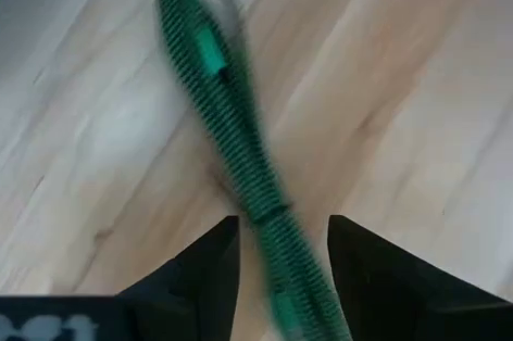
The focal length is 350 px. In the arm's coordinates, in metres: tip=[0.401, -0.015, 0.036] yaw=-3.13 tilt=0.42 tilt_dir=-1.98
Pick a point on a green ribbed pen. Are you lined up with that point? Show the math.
Green ribbed pen: at (244, 161)
Going straight down, the gripper lands at: (269, 222)
Error right in the image ≈ -0.011 m
Error up in the image ≈ 0.023 m
Image right, in the arm's axes = (cos(yaw), sin(yaw)) = (cos(-3.13), sin(-3.13)) = (-1.000, -0.012)
Image up, in the arm's axes = (-sin(yaw), cos(yaw)) = (0.012, -1.000)
Move = error right × image right + error up × image up = -0.011 × (-1.000, -0.012) + 0.023 × (0.012, -1.000) = (0.011, -0.023) m
Target = tip + move = (0.401, -0.015) + (0.011, -0.023) = (0.412, -0.038) m
Distance to move = √(0.011² + (-0.023)²) = 0.025 m
Lined up (within 0.02 m)? 0.025 ≥ 0.02, so no
